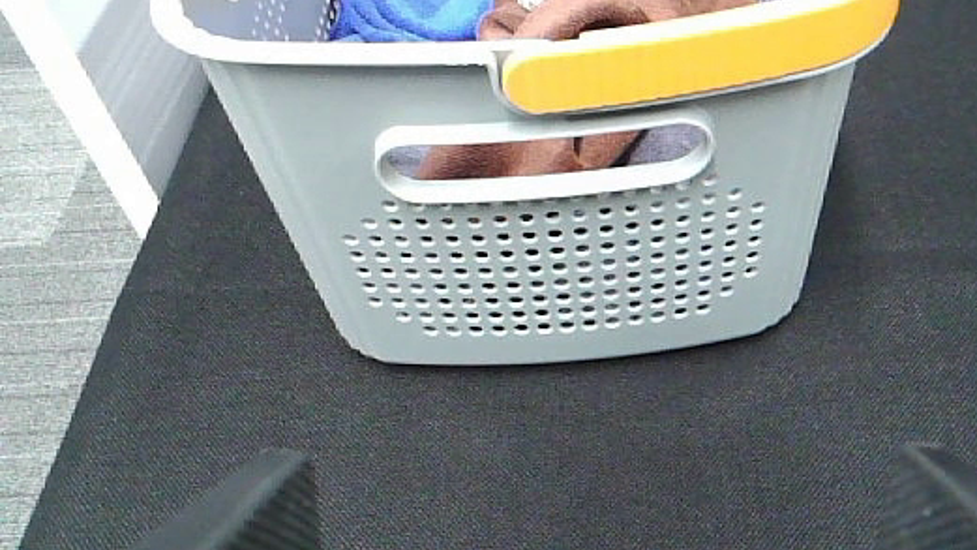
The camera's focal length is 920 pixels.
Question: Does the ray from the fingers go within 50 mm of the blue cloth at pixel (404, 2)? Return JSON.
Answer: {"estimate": false}

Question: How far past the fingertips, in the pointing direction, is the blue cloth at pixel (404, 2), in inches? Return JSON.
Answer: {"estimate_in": 16.8}

